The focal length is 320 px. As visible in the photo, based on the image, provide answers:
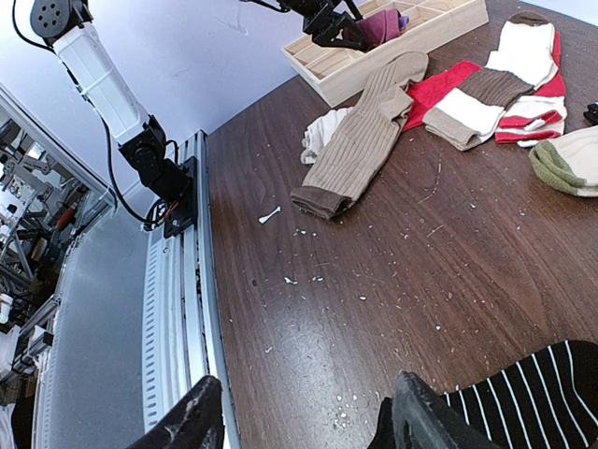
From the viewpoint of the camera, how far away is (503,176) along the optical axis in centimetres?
26.0

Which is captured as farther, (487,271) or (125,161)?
(125,161)

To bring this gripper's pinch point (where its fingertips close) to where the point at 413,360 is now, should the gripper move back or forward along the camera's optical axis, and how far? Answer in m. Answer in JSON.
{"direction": "forward", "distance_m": 0.124}

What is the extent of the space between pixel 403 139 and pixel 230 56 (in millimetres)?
446

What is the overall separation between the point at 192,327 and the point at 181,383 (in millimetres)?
69

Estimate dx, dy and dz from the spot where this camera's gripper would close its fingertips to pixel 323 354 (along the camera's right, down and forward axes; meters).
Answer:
(0.016, 0.058, 0.163)

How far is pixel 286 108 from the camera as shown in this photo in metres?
0.544

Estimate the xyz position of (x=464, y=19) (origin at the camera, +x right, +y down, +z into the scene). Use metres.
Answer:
(0.269, -0.337, 0.406)

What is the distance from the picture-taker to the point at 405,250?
0.902 ft

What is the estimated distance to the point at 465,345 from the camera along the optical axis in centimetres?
20.1

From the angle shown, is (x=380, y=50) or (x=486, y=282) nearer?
(x=486, y=282)

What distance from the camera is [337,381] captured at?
9.25 inches

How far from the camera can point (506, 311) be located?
0.198m

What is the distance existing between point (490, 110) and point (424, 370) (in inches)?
10.80

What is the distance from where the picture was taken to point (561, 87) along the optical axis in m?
0.260

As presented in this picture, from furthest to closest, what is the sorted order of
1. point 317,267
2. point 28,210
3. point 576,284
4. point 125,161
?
1. point 28,210
2. point 125,161
3. point 317,267
4. point 576,284

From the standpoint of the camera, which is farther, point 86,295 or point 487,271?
point 86,295

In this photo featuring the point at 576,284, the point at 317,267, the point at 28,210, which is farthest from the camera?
the point at 28,210

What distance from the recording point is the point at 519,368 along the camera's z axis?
167 millimetres

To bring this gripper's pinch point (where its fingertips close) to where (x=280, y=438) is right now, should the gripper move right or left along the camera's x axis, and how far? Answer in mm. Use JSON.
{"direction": "left", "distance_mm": 21}

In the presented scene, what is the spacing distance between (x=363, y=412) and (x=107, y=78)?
499 mm

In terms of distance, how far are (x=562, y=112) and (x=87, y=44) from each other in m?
0.583

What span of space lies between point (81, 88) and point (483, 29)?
0.639 metres

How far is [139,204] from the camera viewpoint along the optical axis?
63.3 cm

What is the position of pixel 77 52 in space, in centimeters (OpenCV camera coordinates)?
(-31.1, -23.2, 31.5)

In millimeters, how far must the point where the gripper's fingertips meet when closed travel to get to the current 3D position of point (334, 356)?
169

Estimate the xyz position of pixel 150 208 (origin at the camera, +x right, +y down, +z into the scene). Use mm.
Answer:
(-306, -28, 587)
